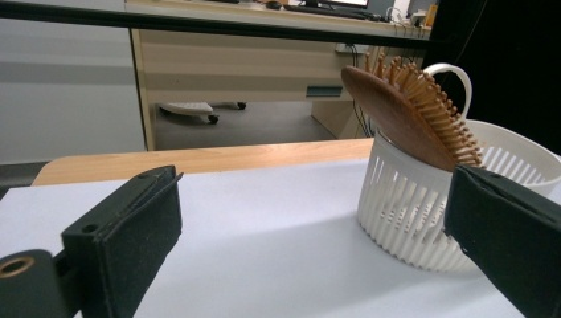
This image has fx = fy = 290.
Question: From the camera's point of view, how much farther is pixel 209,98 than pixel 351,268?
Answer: Compared with pixel 351,268, pixel 209,98 is farther from the lens by 112.0cm.

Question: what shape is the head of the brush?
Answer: a rounded oval

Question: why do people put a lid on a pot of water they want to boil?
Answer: The lid traps heat, so the water boils sooner.

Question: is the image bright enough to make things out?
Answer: Yes, the tabletop is well lit and the objects on it are easy to see.

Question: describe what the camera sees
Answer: A wooden hairbrush sits in a white slotted basket on a white tabletop, with dark gripper fingers at the edges and an office desk behind.

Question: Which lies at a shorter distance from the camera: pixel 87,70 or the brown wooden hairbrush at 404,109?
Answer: Looking at pixel 87,70 and the brown wooden hairbrush at 404,109, what sits nearer the lens is the brown wooden hairbrush at 404,109.

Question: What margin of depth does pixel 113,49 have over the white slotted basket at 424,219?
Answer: Relative to the camera, pixel 113,49 is deeper than the white slotted basket at 424,219 by 86.7cm.

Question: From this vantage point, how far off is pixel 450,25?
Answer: From where the picture was taken, pixel 450,25 is about 124.2cm away.

